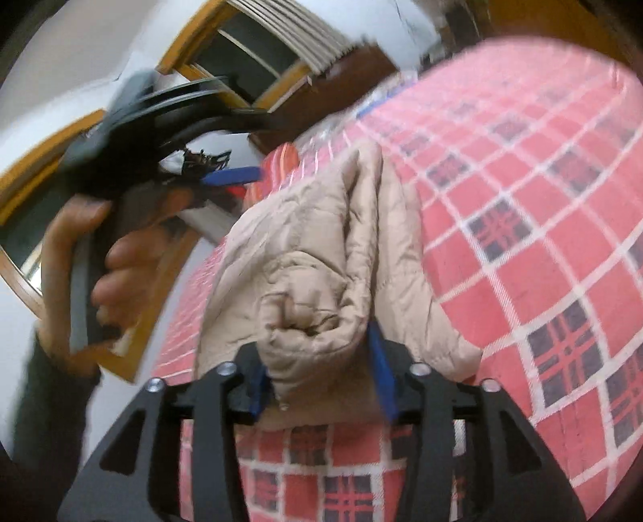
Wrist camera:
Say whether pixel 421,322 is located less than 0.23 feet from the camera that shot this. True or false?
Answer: False.
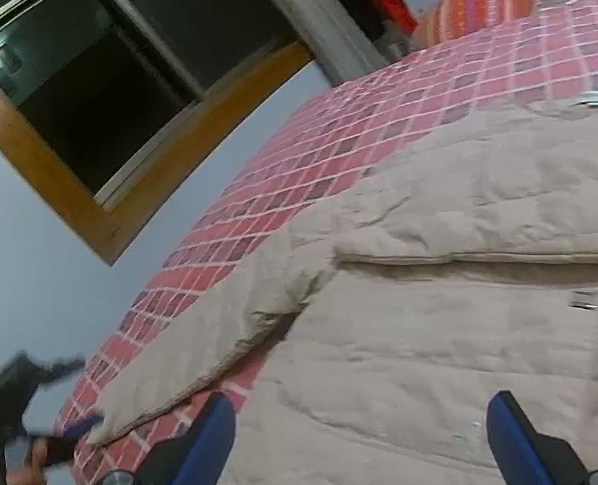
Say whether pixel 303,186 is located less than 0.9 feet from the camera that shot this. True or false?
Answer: False.
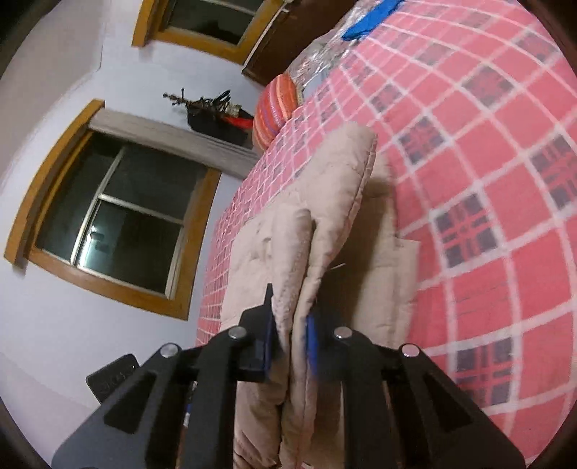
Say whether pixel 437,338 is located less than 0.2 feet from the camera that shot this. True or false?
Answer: False.
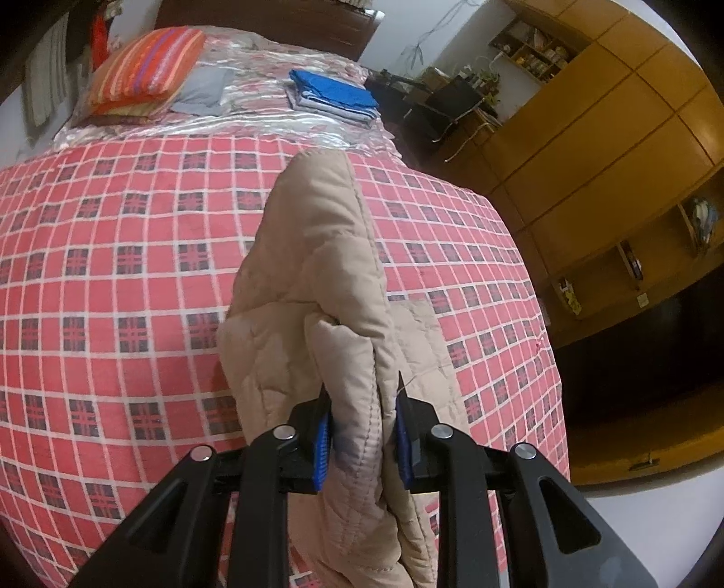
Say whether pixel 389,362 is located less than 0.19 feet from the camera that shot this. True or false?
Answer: False.
